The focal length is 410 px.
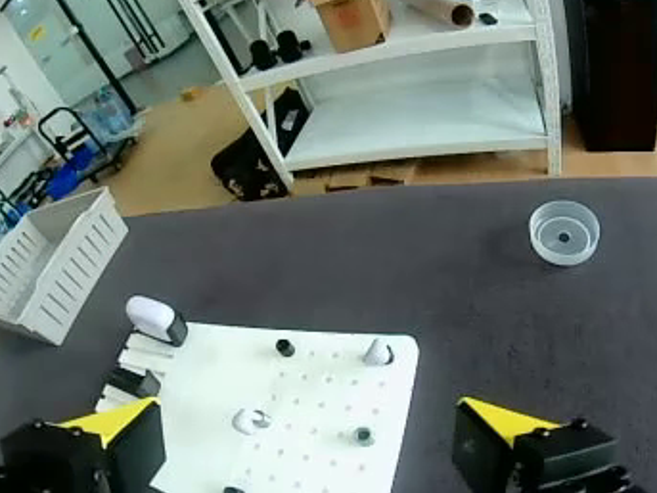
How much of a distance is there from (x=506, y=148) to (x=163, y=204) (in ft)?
6.071

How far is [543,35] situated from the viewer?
975mm

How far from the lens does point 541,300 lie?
0.270 metres

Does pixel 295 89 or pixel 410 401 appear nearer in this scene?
pixel 410 401

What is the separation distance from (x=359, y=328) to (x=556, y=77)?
1.198m

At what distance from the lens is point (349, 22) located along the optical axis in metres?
1.134

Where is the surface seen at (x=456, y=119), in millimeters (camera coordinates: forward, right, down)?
(1496, 506, -503)

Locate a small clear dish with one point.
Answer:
[564,229]

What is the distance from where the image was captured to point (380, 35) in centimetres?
116.2

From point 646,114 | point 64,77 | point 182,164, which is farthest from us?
point 64,77

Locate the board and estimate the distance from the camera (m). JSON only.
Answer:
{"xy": [307, 394], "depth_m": 0.281}

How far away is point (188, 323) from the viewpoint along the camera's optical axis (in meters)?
0.375

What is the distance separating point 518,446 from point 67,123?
4688 mm

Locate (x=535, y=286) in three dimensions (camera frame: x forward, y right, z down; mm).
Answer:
(279, 157, 29)

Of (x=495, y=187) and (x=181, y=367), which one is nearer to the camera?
(x=181, y=367)

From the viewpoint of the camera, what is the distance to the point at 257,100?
8.130 ft

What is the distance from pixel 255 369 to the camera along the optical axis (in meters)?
0.311

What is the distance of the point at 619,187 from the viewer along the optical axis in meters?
0.307

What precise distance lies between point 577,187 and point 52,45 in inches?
193.23
